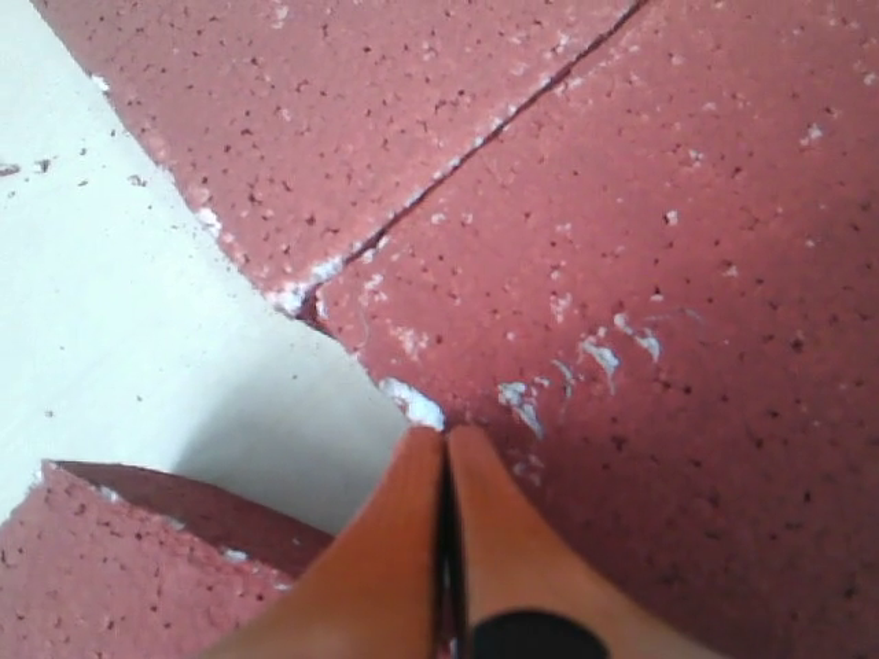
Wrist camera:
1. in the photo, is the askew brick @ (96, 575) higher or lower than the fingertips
Lower
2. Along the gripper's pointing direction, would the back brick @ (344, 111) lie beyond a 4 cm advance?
Yes
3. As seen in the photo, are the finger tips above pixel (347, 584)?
Yes
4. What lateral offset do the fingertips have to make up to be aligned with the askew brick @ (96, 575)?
0.068 m left
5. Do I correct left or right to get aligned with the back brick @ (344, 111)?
Left
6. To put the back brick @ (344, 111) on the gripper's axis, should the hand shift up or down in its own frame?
Up
